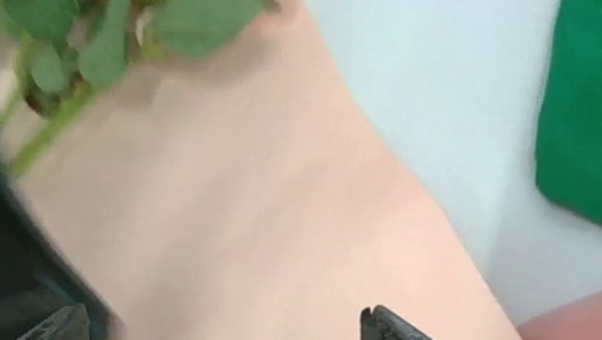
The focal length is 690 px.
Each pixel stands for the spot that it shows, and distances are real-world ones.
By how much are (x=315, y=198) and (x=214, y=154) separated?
6.6 centimetres

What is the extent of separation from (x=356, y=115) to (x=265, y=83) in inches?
2.42

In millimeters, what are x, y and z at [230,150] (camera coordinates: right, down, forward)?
(-43, -11, 418)

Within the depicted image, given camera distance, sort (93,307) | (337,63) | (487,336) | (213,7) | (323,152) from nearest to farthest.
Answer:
(93,307)
(487,336)
(213,7)
(323,152)
(337,63)

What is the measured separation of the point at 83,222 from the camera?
372 millimetres

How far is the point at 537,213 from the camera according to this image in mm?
458

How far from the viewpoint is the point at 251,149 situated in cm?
42.1

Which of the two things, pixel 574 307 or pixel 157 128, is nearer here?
pixel 574 307

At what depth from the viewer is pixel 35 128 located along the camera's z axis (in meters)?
0.390

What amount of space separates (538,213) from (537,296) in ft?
0.188

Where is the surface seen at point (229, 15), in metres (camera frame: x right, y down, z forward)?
(-0.042, -0.086, 0.398)

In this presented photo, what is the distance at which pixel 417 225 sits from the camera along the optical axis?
1.395 feet

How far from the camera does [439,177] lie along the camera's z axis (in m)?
0.451

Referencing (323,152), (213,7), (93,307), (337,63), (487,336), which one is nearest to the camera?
(93,307)

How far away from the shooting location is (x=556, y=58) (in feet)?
1.691

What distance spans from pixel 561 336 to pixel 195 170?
21.6 cm

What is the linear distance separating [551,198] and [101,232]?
0.937 feet

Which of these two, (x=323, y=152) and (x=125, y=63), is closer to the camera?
(x=125, y=63)

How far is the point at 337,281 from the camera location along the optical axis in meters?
0.393

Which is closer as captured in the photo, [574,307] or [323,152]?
[574,307]

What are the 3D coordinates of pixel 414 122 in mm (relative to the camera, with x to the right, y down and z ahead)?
(72, -30, 466)

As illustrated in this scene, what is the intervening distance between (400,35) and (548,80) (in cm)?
10.8

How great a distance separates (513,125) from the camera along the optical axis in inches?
19.16
